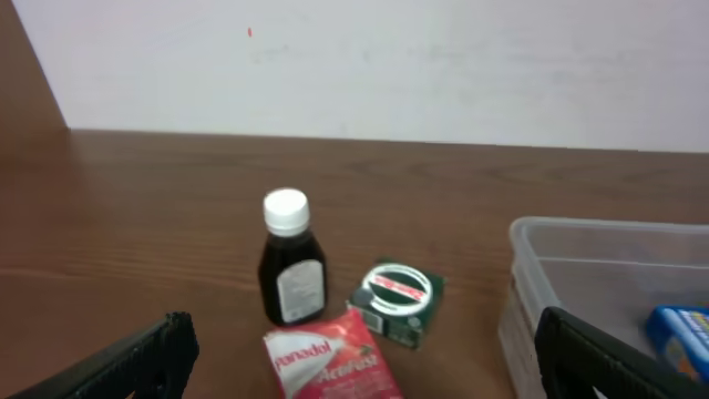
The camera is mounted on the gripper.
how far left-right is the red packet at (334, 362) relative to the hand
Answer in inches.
left: 0.6 in

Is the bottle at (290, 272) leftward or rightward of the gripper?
left

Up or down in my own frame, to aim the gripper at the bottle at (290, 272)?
down

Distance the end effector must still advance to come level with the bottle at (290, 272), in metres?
0.138 m

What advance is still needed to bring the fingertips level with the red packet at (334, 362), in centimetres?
8.8 cm

